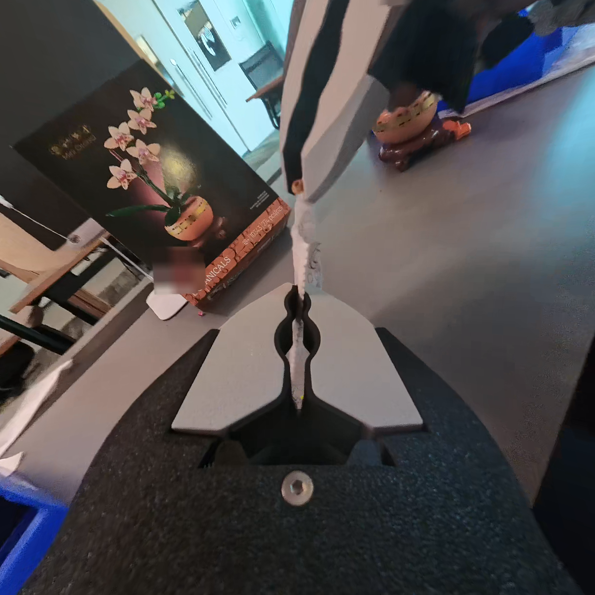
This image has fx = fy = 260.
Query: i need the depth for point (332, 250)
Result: It's roughly 0.321 meters from the lens.
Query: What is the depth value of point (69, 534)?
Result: Estimated at 0.046 meters.
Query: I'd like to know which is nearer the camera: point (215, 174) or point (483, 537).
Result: Point (483, 537) is closer.
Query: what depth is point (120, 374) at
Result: It's about 0.393 meters away.
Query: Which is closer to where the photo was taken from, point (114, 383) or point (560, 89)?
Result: Point (560, 89) is closest.
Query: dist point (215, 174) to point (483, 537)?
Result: Somewhere around 0.396 meters.
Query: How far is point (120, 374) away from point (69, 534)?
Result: Approximately 0.419 meters.
